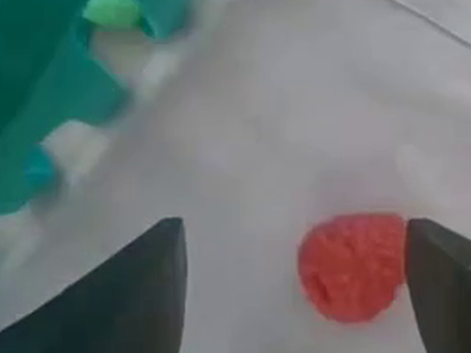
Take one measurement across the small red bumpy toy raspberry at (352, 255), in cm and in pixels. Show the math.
Real span ≈ 2.6 cm
Edge pixels: (352, 214), (352, 322)
Span in pixels = 322 - 214 = 108 px
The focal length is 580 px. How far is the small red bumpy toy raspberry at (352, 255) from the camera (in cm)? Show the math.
Distance from the camera = focal length * real span / span in pixels = 580 * 2.6 / 108 = 14.0 cm
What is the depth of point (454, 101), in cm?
14.3
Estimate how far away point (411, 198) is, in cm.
14.1
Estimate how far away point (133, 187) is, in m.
0.151
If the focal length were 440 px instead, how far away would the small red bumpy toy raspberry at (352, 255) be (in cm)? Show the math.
Distance from the camera = focal length * real span / span in pixels = 440 * 2.6 / 108 = 10.6 cm
